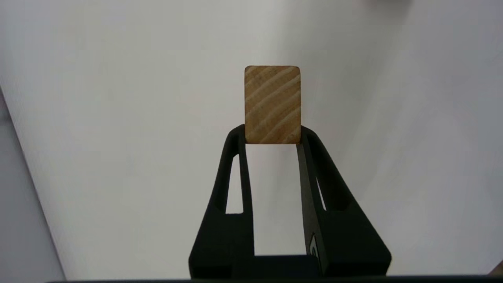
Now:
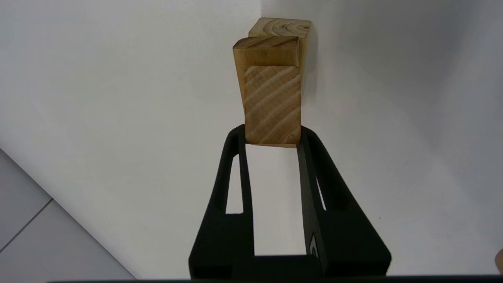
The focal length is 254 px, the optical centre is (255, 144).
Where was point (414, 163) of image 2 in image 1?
[478, 79]
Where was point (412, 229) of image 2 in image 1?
[449, 172]
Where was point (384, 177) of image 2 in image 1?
[445, 96]
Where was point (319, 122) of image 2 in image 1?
[408, 19]
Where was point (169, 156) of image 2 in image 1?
[223, 52]
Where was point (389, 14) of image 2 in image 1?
out of view
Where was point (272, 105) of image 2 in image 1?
moved
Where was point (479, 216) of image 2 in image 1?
out of view
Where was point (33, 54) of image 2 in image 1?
out of view
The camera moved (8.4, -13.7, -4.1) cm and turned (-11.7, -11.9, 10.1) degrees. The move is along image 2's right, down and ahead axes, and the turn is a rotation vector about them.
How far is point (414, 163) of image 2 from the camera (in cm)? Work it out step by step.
Match in image 1: (478, 79)
Lens distortion: small
With the camera's turn undone = (478, 79) rotated by (11.7, 11.9, -10.1) degrees = (603, -68)
Disparity in y = -68 - 163 = -231 px
Pixels from centre = -68 - 144 = -212 px
Depth = (focal length * move down - pixels from centre * move ahead) / disparity = (254 * (-13.7) - (-212) * (-4.1)) / (-231) = (-3479.8 - 869.2) / (-231) = -4349 / (-231) = 18.8 cm
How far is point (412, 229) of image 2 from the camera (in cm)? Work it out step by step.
Match in image 1: (449, 172)
Lens distortion: small
With the camera's turn undone = (449, 172) rotated by (11.7, 11.9, -10.1) degrees = (551, 72)
Disparity in y = 72 - 229 = -157 px
Pixels from centre = 72 - 144 = -72 px
Depth = (focal length * move down - pixels from centre * move ahead) / disparity = (254 * (-13.7) - (-72) * (-4.1)) / (-157) = (-3479.8 - 295.2) / (-157) = -3775 / (-157) = 24.0 cm
